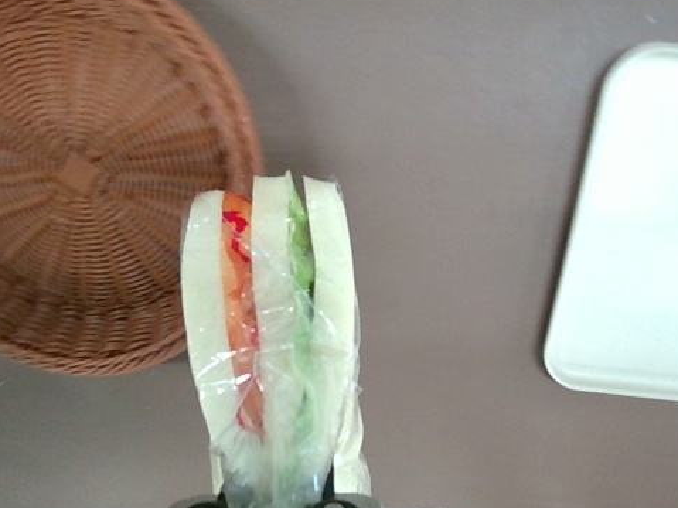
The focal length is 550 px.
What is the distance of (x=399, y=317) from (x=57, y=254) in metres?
0.278

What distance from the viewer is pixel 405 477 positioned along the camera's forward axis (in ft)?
1.609

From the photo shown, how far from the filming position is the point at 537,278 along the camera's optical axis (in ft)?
1.411

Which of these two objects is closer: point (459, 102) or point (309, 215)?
point (309, 215)

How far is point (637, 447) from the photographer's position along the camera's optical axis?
1.519 feet

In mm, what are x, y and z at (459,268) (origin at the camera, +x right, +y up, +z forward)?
(96, -11, 433)

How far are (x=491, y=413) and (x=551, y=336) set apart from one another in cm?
8.7

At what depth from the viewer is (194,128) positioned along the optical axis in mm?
405

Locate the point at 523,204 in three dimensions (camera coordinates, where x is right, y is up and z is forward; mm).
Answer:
(141, 38, 415)

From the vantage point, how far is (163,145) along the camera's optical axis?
1.350ft

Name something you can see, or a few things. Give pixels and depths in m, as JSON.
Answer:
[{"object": "basket", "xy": [62, 147], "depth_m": 0.423}]

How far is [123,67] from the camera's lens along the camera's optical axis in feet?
1.308

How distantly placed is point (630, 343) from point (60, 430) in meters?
0.508

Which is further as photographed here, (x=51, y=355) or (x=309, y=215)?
(x=51, y=355)

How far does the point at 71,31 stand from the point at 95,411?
31.5cm

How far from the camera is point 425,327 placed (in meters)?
0.450

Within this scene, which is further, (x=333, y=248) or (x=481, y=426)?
(x=481, y=426)

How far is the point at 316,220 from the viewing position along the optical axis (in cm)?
13.8
